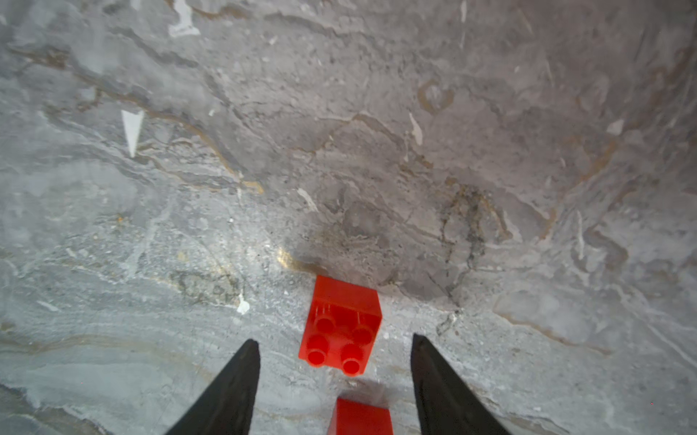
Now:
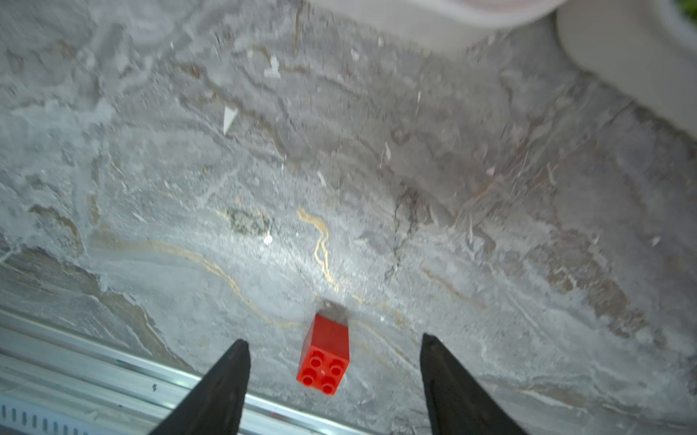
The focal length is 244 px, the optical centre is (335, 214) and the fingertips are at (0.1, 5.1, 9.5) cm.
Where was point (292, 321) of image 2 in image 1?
[305, 412]
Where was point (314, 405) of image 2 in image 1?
out of view
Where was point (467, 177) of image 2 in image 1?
[570, 147]
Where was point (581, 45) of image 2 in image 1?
out of view
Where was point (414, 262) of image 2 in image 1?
[484, 305]
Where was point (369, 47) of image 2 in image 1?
out of view
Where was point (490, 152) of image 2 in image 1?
[615, 91]
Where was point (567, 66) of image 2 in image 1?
out of view
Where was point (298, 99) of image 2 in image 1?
[239, 67]
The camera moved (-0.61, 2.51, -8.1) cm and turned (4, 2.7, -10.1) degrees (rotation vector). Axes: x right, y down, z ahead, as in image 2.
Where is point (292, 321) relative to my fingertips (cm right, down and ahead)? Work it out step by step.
Same point in image 1: (305, 412)
Lens distortion: small
Corrected for the turn = (305, 412) rotated by (-4, -2.7, 10.1) degrees = (253, 434)
Shift in y = 434 - 321 = 113 px
Pixels from centre = 434 - 214 = 220 px
Depth = (focal length * move down - pixels from centre * move ahead) / shift = (244 * 2.51 - 220 * (-8.1)) / 113 = (612.44 - (-1782)) / 113 = 2394.44 / 113 = 21.2 cm
Right of the camera ≈ -3.7 cm
Down from the camera ≈ 8.7 cm
From the fingertips = (right, down, depth) - fingertips = (-3.7, 8.7, 21.2) - (0.1, 5.1, 9.5) = (-3.8, 3.6, 11.7) cm
Between the fingers? no
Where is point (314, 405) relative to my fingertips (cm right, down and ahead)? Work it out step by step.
Same point in image 1: out of view, so can't triangulate
Depth ≈ 23.1 cm
Right of the camera ≈ -2.0 cm
Down from the camera ≈ 16.9 cm
From the fingertips = (right, down, depth) - fingertips = (-2.0, 16.9, 23.1) - (0.1, 5.1, 9.5) = (-2.1, 11.8, 13.6) cm
Between the fingers? no
